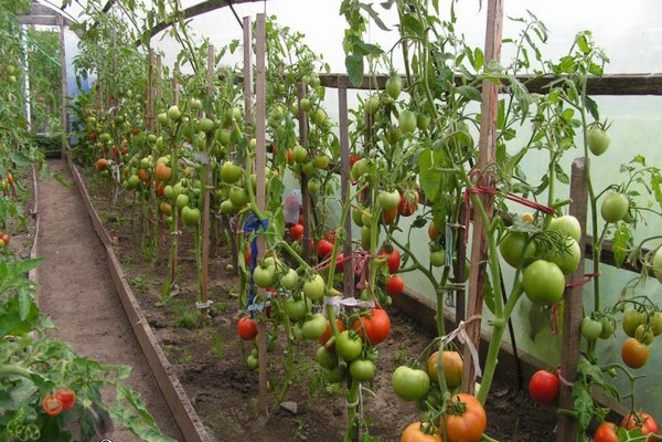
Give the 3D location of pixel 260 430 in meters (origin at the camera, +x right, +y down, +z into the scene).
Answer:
(-0.26, 0.77, 2.51)

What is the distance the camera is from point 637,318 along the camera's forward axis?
6.36 ft

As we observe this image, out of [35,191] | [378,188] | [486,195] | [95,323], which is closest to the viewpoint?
[486,195]

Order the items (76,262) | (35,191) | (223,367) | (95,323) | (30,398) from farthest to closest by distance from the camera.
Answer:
(35,191) > (76,262) > (95,323) > (223,367) > (30,398)

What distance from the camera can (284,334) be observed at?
344 cm

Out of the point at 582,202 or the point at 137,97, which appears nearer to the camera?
the point at 582,202

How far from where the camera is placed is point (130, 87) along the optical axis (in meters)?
5.46

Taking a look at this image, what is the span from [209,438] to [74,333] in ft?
5.34

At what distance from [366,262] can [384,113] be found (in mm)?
506

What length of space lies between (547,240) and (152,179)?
3.29 meters

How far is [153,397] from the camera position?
9.81 ft

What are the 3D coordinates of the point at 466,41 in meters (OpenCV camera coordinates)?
(0.58, -0.77, 2.93)

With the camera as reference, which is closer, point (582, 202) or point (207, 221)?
point (582, 202)

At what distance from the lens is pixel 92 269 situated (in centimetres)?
475

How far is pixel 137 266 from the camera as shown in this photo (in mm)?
4555

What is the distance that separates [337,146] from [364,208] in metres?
0.85

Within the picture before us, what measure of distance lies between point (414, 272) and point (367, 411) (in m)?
1.06

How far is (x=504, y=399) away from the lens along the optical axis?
266 cm

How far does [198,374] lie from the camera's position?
2.99m

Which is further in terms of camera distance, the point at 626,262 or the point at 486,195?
the point at 626,262

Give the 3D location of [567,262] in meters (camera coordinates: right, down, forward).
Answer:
(0.51, 0.09, 1.46)

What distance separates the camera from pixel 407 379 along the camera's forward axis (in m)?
1.61

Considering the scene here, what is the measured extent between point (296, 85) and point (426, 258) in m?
1.09
